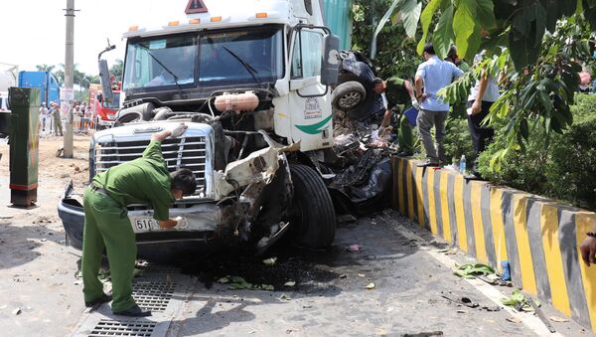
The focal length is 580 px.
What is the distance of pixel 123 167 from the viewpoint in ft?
15.2

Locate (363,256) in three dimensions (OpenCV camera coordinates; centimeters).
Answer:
(70, 95, 627)

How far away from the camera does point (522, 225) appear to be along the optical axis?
477 centimetres

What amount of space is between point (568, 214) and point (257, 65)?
378cm

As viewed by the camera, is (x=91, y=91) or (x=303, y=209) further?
(x=91, y=91)

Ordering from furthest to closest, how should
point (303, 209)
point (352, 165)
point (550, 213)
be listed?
point (352, 165) > point (303, 209) > point (550, 213)

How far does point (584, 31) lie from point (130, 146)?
3997 mm

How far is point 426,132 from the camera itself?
7.41 m

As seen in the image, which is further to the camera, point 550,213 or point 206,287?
point 206,287

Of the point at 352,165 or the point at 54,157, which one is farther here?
the point at 54,157

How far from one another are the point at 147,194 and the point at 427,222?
3.94 metres

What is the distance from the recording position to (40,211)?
887 cm

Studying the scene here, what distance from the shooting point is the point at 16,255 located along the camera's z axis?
627 centimetres

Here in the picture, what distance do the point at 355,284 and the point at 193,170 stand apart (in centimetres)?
180

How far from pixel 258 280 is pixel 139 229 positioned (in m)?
1.19

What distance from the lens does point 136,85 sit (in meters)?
7.05

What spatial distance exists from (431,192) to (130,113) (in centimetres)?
364

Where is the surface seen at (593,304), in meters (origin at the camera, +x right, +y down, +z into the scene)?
(1.92, 0.88, 3.79)

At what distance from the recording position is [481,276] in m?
5.25

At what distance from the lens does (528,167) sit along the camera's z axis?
5.57m

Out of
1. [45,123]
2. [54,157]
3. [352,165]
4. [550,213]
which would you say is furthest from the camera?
[45,123]

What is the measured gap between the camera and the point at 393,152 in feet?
30.3

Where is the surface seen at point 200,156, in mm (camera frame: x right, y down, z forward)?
(-899, -110, 5359)
